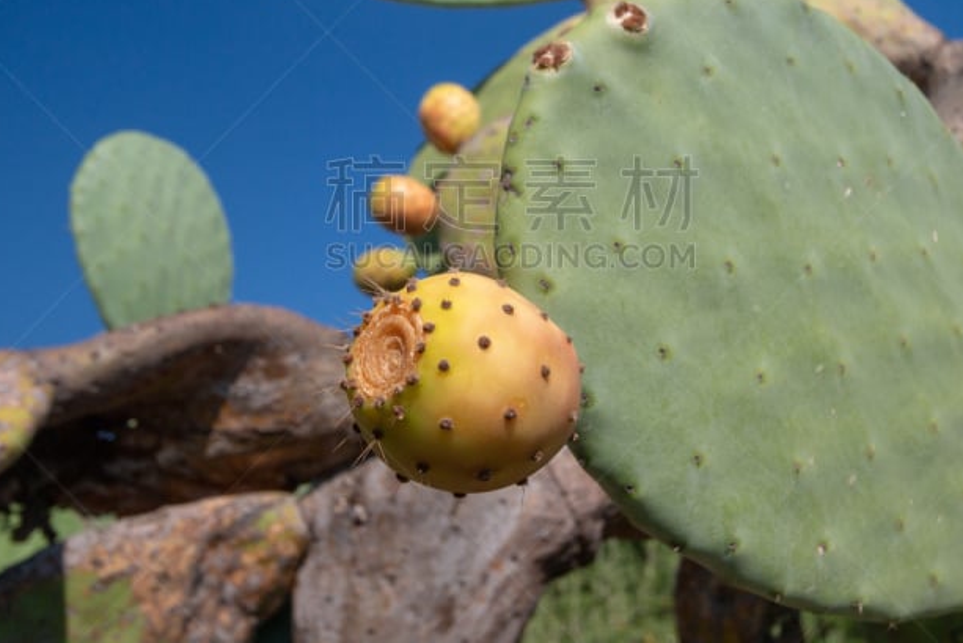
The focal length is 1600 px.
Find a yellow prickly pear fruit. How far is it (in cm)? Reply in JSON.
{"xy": [462, 382], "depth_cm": 42.5}
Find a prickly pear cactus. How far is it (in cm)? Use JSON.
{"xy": [794, 308], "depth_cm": 52.9}
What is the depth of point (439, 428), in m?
0.426
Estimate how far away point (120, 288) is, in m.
0.987
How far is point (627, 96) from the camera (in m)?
0.511
